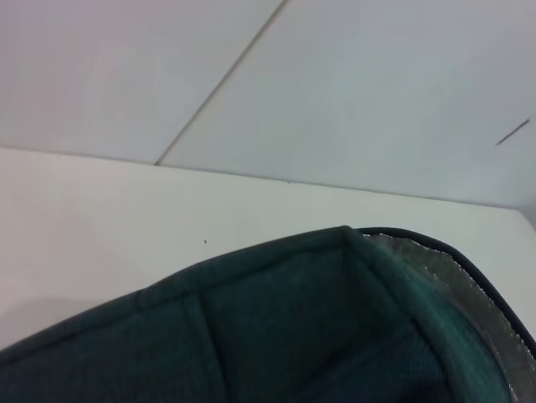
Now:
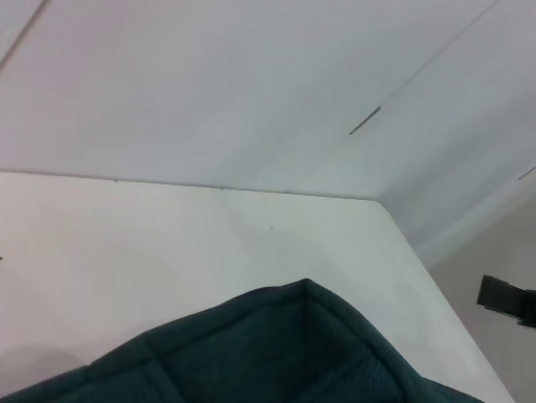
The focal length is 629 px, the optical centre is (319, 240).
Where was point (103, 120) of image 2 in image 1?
[287, 129]
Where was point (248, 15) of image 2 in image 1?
[417, 38]
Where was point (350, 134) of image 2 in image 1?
[498, 144]
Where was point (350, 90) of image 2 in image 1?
[501, 103]
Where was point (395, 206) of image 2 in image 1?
out of view
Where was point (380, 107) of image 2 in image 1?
[530, 119]
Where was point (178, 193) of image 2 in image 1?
[338, 194]
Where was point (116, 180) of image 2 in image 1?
[289, 181]
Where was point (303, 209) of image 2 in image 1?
[447, 214]
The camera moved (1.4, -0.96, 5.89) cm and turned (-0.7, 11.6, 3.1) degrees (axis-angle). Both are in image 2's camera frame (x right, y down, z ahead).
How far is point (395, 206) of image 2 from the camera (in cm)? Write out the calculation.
In image 1: out of view, so can't triangulate
Depth ~ 98.7 cm
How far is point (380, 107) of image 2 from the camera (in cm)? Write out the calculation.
In image 1: (530, 119)
Lens distortion: small
Corrected for the turn = (530, 119) rotated by (0.7, -11.6, -3.1) degrees = (389, 109)
Shift in x = 389 - 380 = 9 px, too small to triangulate
Depth ~ 63.4 cm
